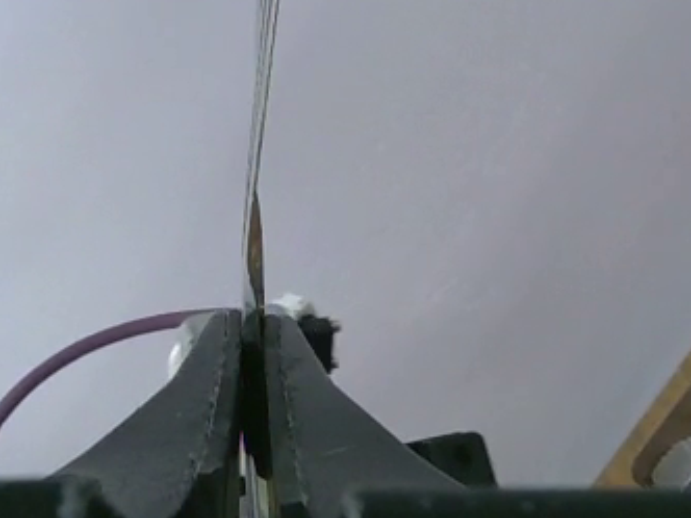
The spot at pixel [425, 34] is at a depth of 71.2 centimeters.
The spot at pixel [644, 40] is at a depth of 74.2 centimeters.
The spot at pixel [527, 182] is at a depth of 75.3 centimeters.
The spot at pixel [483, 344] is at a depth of 77.1 centimeters.
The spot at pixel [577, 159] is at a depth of 75.6 centimeters.
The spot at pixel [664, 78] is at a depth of 75.3 centimeters.
